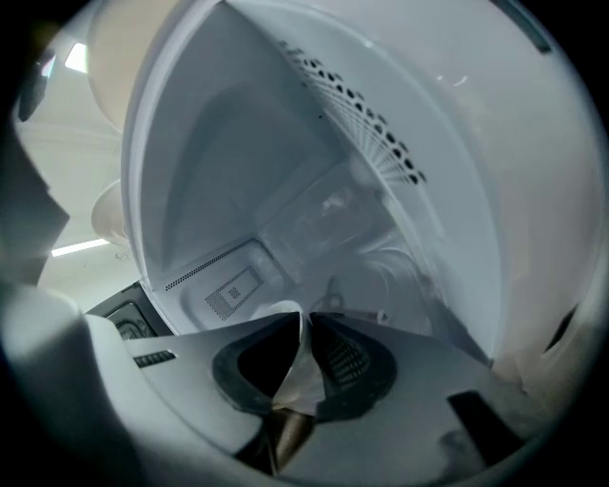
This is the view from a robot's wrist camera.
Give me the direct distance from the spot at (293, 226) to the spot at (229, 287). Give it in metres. ~0.188 metres
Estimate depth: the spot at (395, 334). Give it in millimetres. The camera is 62 millimetres from the spot at (395, 334).
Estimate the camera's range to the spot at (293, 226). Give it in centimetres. 32.0 centimetres or so.
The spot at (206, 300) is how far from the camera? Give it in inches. Close to 8.5 inches.
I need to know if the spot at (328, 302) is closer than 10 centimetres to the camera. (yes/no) No
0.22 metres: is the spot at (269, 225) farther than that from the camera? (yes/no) Yes
